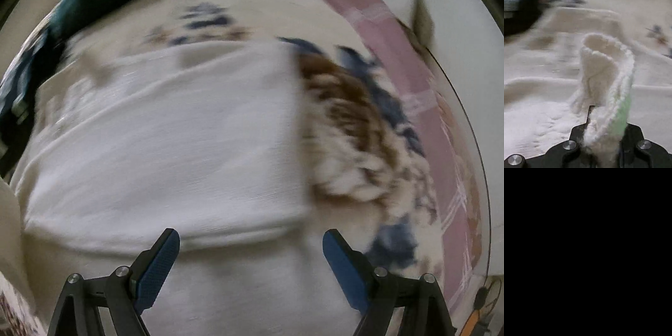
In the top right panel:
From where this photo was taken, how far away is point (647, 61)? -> 0.283 m
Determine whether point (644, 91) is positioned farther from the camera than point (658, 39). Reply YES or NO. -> NO
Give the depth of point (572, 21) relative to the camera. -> 0.300 m
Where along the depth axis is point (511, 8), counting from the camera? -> 0.253 m
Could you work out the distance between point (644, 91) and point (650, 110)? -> 0.032 m
